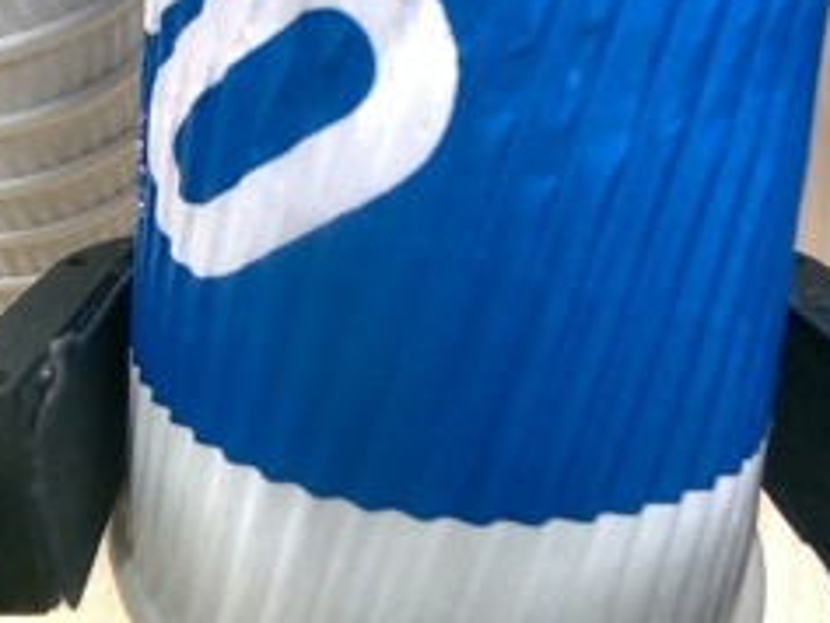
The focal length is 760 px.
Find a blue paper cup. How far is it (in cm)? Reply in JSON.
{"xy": [471, 162], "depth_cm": 5.1}
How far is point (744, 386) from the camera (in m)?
0.059
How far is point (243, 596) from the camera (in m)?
0.061
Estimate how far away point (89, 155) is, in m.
0.136
